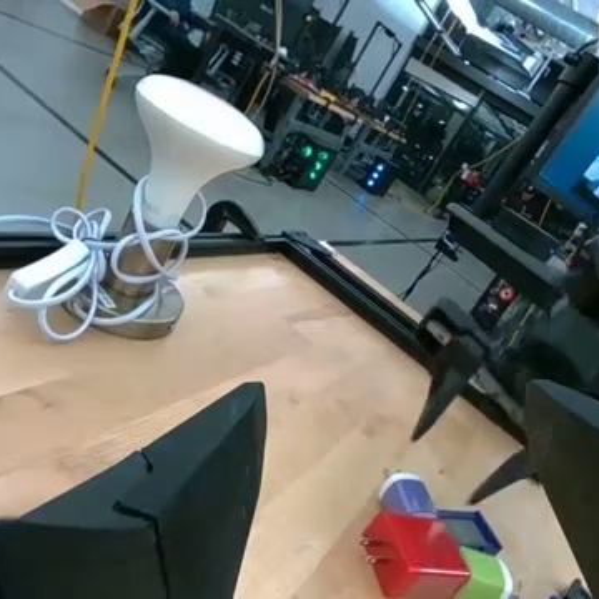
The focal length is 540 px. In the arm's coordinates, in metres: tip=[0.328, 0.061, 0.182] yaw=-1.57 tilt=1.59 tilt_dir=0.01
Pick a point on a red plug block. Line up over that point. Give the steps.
Red plug block: at (411, 548)
Spot straight below the gripper: below the picture
Error right in the picture ≈ 0.130 m
Error up in the picture ≈ 0.166 m
Picture right, in the arm's axes = (cos(yaw), sin(yaw)) = (cos(-1.57), sin(-1.57)) = (0.001, -1.000)
Picture up, in the arm's axes = (-sin(yaw), cos(yaw)) = (1.000, 0.001)
Move = error right × picture right + error up × picture up = 0.130 × (0.001, -1.000) + 0.166 × (1.000, 0.001) = (0.166, -0.130) m
Target = tip + move = (0.328, 0.061) + (0.166, -0.130) = (0.494, -0.069) m
Length of the move = √(0.166² + (-0.130)²) = 0.211 m
Lined up to begin with (within 0.02 m)? 0.211 ≥ 0.02, so no
